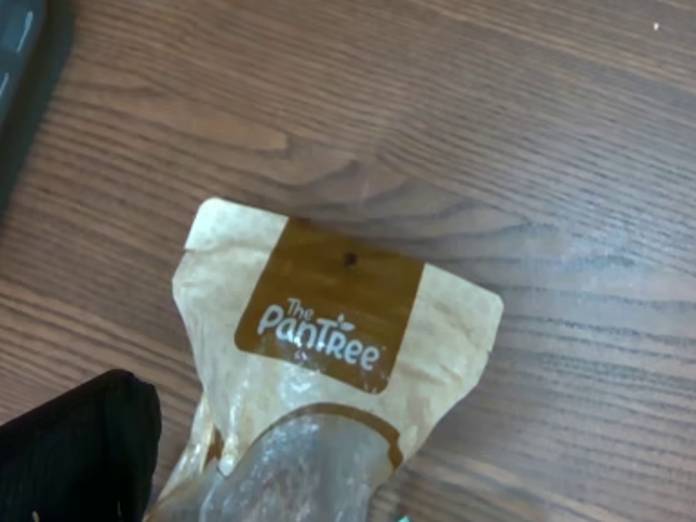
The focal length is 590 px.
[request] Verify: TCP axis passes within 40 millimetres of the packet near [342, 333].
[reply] no
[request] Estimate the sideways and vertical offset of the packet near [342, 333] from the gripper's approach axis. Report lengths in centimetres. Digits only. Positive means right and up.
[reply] [-4, -9]
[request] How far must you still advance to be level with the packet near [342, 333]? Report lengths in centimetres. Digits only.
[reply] 13
